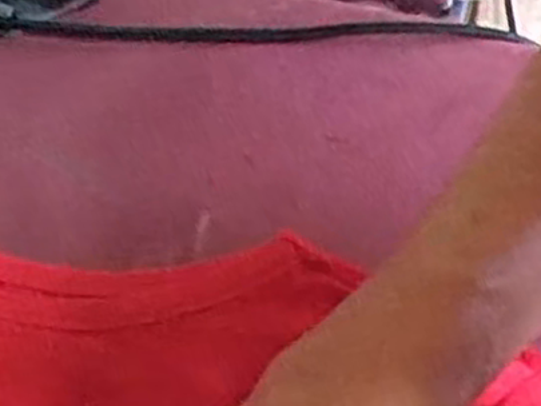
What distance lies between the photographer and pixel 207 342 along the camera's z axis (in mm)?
345

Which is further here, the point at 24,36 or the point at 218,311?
the point at 24,36

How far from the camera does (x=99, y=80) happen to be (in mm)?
471

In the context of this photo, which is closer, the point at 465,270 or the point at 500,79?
the point at 465,270

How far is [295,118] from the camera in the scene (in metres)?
0.462

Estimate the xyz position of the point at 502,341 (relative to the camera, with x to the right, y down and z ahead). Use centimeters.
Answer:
(6.5, 3.8, 27.1)

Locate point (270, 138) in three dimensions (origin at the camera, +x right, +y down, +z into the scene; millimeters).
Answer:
(0, -30, 455)

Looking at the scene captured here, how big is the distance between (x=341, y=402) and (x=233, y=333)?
11.0 centimetres

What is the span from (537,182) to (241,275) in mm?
114

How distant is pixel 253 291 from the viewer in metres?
0.357

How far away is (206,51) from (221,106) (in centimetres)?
3.5

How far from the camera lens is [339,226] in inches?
16.46

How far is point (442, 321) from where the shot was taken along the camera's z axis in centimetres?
25.9

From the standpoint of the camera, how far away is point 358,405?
9.49 inches

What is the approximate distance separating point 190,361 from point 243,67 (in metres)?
0.182

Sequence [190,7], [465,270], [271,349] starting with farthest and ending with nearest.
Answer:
1. [190,7]
2. [271,349]
3. [465,270]

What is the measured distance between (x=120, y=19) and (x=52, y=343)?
9.60 inches

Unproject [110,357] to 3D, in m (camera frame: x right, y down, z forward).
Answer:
(-0.057, 0.055, 0.345)

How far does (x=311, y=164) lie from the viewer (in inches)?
17.50

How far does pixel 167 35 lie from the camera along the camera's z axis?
485 millimetres

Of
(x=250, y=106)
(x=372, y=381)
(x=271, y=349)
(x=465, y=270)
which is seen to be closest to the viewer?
(x=372, y=381)

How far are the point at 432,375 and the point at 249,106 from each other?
0.236m

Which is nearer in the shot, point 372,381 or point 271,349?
point 372,381
